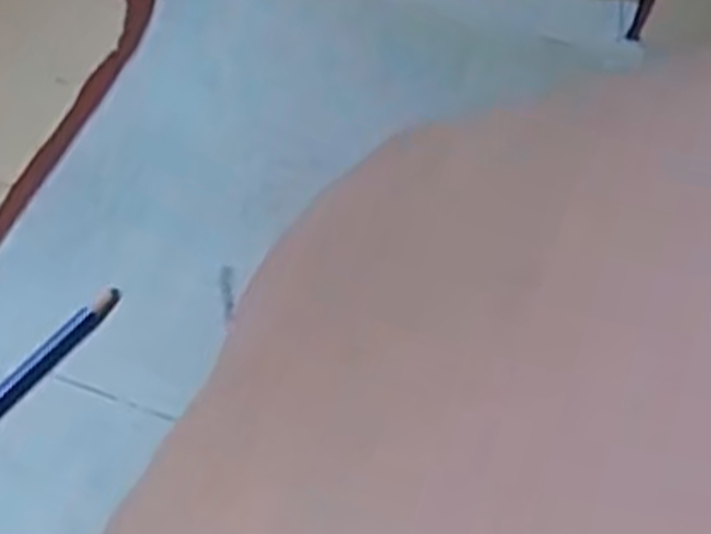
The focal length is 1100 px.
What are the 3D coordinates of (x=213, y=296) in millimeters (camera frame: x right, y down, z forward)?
(-58, 12, 467)

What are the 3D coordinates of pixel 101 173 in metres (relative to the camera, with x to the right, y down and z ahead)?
(-0.110, -0.041, 0.491)

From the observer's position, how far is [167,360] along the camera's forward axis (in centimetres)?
45.3

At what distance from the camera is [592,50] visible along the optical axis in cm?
51.9

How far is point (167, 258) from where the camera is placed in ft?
1.557

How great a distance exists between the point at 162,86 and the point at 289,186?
79 mm

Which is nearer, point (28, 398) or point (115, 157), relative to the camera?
point (28, 398)

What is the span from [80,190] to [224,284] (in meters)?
0.078

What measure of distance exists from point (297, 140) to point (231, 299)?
83mm

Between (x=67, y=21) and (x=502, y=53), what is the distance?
212 millimetres

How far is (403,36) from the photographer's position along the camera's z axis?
20.58 inches

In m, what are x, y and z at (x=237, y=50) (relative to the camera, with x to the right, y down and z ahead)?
(-0.055, -0.101, 0.516)

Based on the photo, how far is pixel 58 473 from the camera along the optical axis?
0.430 metres

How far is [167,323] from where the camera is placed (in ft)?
1.518

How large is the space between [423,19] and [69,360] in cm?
22.6

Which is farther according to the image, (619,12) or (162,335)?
(619,12)

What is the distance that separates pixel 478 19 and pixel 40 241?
226mm

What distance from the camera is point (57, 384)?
448 mm

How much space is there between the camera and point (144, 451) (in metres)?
0.434

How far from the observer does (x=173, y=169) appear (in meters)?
0.492
